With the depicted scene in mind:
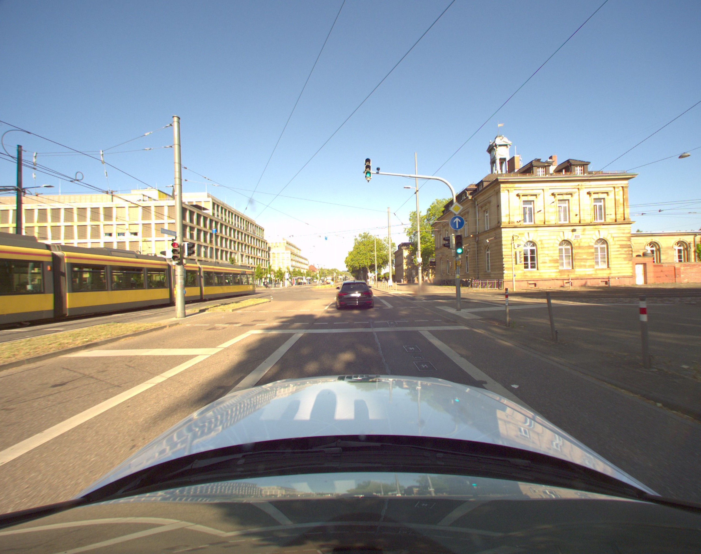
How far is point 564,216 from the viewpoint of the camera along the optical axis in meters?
25.0

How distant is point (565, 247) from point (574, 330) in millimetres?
23768

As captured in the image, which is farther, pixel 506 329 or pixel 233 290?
pixel 233 290

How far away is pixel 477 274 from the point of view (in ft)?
97.9

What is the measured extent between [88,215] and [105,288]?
6406cm

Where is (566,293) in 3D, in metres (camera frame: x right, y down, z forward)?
(14.43, 1.19, 17.95)

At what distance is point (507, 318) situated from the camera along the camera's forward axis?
8.75m

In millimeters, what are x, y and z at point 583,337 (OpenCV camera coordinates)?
(5089, 1367, 5846)

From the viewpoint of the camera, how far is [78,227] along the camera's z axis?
186 ft

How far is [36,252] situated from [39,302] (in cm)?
193

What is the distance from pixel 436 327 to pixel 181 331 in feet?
25.7

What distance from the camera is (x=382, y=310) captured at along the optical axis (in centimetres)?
1222

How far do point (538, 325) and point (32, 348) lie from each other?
480 inches

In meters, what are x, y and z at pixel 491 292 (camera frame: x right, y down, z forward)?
(11.23, 1.38, 21.66)

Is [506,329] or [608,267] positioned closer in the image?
[506,329]

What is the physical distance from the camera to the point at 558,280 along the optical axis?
24.6 m

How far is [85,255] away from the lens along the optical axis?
12098 mm

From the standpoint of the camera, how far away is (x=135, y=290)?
14686 mm

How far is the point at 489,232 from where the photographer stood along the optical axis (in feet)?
88.9

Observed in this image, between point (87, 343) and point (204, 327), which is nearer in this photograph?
point (87, 343)

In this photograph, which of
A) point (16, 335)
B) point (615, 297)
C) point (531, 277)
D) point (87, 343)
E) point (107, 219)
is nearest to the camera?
point (87, 343)

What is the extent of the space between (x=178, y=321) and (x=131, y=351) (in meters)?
4.67

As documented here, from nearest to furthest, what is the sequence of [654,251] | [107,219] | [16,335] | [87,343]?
1. [87,343]
2. [16,335]
3. [654,251]
4. [107,219]
